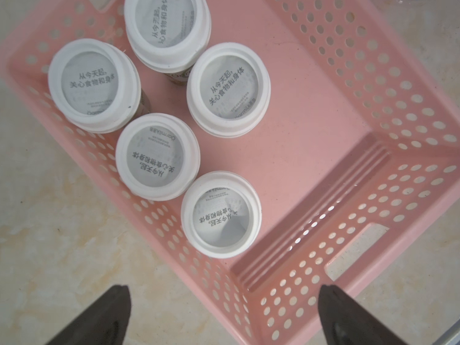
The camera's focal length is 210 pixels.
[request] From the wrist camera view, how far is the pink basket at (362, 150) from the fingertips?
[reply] 0.236 m
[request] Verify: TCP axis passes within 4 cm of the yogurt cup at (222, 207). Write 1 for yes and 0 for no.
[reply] 1
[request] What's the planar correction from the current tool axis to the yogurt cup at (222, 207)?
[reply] 0.005 m right; 0.020 m down
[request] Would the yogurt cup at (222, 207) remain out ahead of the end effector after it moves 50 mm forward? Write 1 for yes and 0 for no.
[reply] 1
